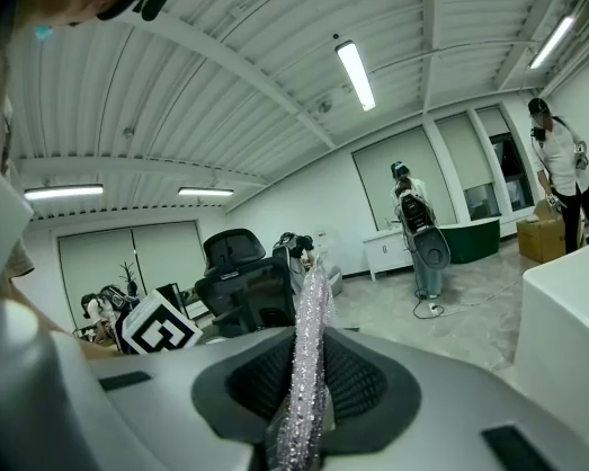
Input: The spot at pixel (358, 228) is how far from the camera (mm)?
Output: 3307
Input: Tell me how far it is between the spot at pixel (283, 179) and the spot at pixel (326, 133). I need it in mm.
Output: 1627
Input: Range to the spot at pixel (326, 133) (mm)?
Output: 2877
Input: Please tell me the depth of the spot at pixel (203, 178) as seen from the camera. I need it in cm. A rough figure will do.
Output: 299
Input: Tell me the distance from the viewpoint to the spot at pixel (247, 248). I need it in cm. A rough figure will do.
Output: 83
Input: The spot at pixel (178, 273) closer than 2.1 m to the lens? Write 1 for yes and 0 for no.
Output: 0
